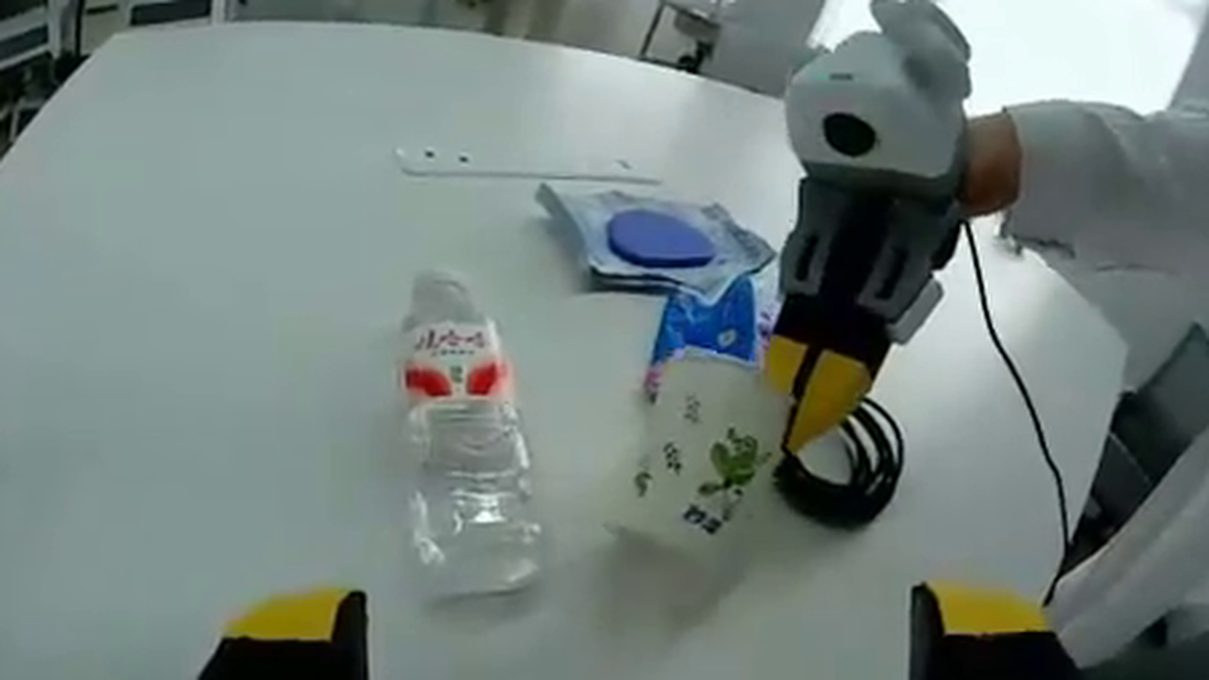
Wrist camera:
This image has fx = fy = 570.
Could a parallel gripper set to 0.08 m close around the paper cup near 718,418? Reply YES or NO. YES
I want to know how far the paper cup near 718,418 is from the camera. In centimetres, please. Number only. 22.4
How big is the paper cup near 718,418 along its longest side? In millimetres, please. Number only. 81
